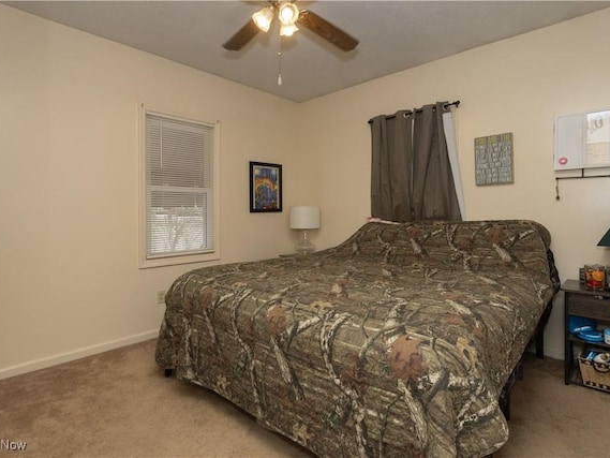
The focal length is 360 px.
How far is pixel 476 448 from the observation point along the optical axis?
117cm

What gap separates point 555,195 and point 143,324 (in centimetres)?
356

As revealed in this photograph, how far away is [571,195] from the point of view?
2665 millimetres

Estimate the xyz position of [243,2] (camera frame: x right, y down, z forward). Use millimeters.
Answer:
(-411, -1524, 2436)

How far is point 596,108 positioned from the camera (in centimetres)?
254

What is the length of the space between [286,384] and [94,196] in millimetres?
2271

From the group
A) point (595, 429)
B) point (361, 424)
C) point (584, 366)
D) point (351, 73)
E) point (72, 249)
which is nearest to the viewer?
point (361, 424)

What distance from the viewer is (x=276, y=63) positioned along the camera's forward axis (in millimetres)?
3420

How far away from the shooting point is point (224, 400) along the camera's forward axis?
214 cm

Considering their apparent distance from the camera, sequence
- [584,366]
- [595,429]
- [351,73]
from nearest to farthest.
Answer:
[595,429], [584,366], [351,73]

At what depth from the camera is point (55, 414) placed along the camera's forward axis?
6.56ft

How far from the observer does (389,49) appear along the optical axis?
3141 millimetres

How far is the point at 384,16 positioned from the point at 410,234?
5.60 ft

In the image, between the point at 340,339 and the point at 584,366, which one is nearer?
the point at 340,339

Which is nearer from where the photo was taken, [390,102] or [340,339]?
[340,339]

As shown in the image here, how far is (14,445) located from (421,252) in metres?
2.78

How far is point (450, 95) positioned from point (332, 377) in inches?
113

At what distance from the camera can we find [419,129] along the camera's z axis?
339cm

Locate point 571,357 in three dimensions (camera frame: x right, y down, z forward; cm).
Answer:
(175, 84, 234)

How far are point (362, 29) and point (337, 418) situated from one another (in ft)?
8.89

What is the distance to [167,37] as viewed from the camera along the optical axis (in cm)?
293

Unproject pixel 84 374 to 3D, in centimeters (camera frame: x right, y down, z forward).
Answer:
(-152, 100, 251)
